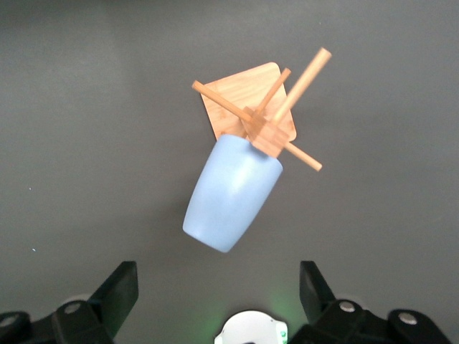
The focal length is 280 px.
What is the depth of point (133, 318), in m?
0.696
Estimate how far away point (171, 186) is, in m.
0.608
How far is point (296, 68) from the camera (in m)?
0.549
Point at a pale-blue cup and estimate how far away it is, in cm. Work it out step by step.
Position in the image: (239, 175)
Edge pixels: (199, 177), (259, 210)
Apparent size = sqrt((259 - 199)^2 + (210 - 177)^2) = 68 px
Actual size ≈ 6.9 cm
Depth = focal length * actual size / apparent size = 280 * 6.9 / 68 = 28.4 cm
